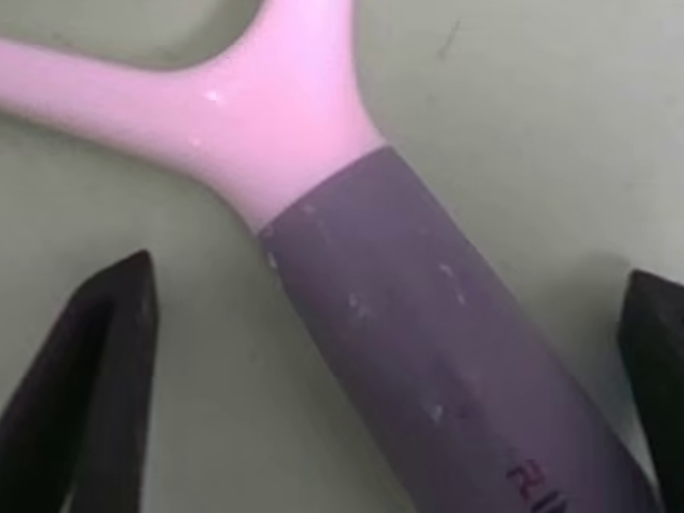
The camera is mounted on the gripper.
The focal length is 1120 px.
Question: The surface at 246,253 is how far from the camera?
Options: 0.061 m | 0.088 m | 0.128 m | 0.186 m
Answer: 0.128 m

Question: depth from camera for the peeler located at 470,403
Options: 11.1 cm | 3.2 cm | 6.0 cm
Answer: 11.1 cm

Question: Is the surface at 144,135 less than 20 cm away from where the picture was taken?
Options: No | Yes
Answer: Yes

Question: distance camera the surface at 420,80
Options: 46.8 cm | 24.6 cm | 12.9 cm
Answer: 12.9 cm

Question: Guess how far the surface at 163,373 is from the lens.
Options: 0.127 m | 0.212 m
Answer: 0.127 m

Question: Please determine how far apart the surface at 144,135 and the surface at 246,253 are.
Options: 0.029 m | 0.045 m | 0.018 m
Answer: 0.018 m

